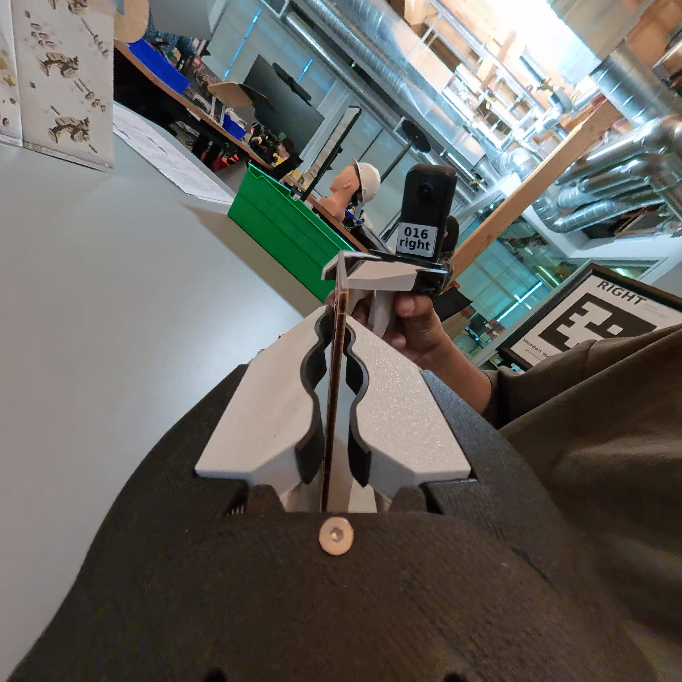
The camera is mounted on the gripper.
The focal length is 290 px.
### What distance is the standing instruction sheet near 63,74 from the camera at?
0.277 meters

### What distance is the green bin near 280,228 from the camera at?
0.539 meters

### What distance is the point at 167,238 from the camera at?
0.330 meters

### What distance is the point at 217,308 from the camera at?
0.294 meters

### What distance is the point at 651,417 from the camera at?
0.263 meters

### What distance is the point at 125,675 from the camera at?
0.037 meters

